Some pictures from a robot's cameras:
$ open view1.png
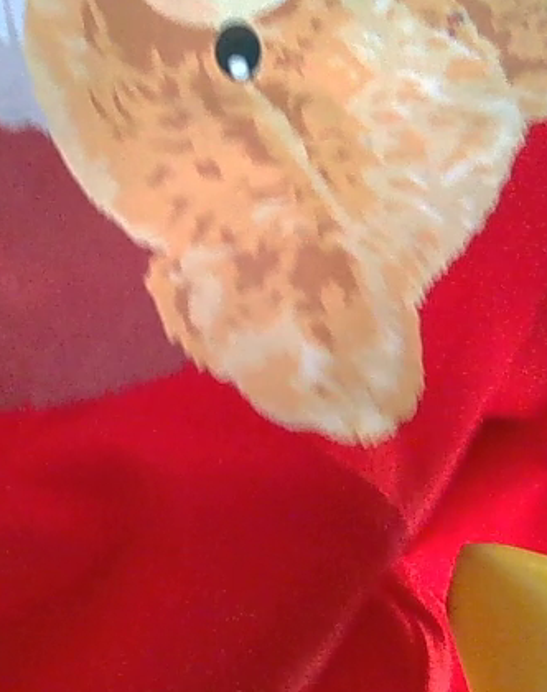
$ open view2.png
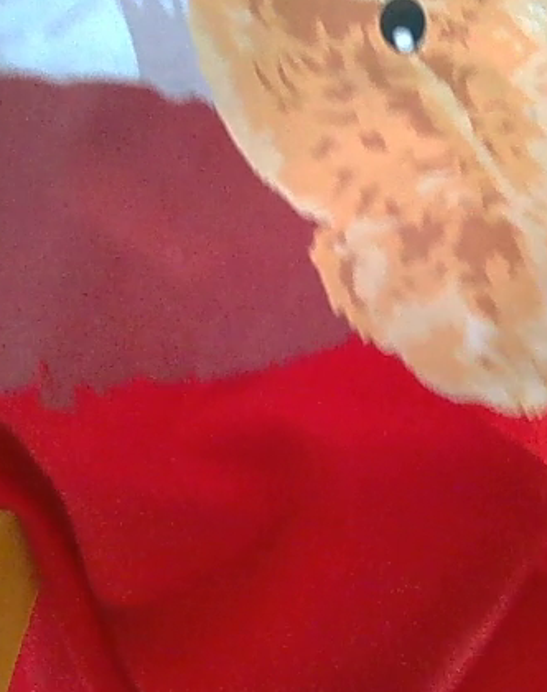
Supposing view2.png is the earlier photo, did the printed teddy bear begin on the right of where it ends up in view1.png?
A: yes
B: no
A: yes
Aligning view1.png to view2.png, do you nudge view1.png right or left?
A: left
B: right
B: right
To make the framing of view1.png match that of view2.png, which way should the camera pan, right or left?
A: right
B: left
B: left
